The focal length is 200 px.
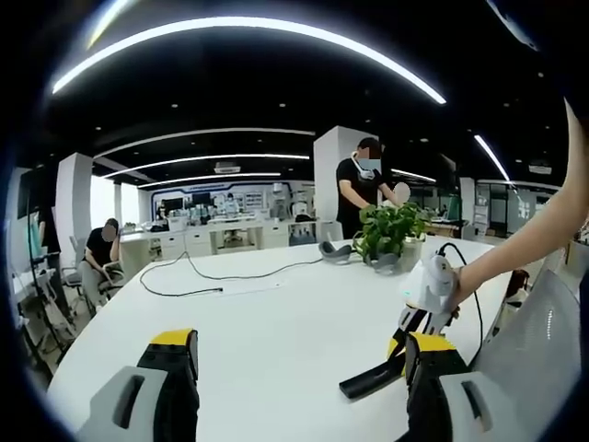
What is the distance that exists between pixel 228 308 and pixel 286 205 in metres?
3.19

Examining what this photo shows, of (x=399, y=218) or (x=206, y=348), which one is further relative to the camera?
(x=399, y=218)

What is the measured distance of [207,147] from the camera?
368.9cm

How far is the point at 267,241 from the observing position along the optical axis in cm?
283.3

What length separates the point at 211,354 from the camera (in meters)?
0.30

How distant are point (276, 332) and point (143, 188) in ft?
21.35

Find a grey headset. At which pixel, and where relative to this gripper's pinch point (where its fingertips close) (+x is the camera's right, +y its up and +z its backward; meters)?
[335, 251], offset (0.141, -0.013, -0.756)

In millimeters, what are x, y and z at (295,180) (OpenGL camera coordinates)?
(-251, 1533, -5092)

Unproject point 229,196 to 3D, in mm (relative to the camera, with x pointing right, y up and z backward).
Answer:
(-2037, 1112, -4892)

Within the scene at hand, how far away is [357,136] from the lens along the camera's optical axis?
3143 millimetres

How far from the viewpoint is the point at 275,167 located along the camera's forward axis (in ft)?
16.40

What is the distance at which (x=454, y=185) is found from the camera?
152.1cm

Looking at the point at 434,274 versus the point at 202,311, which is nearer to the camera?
the point at 434,274

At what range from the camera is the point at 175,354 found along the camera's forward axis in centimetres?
6.2

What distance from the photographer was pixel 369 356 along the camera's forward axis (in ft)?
0.99

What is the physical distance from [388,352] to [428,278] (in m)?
0.17

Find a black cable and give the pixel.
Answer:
[213,278]

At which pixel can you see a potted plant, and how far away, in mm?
(390, 236), 783 mm

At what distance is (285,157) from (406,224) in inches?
175.77

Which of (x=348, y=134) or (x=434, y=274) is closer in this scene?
(x=434, y=274)
